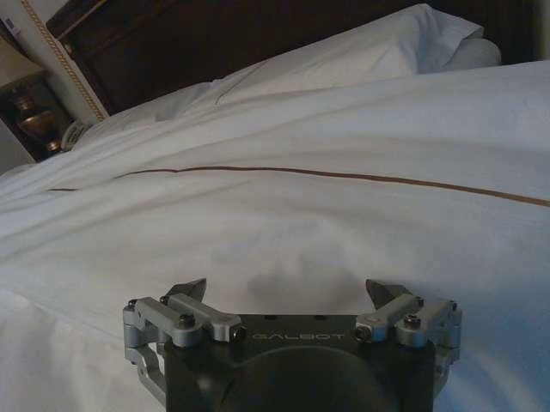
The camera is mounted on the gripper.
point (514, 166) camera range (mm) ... 250
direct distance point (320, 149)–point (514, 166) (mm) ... 156
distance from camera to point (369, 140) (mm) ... 314
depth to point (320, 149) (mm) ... 325
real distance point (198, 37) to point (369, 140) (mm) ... 1192
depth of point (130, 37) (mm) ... 1466
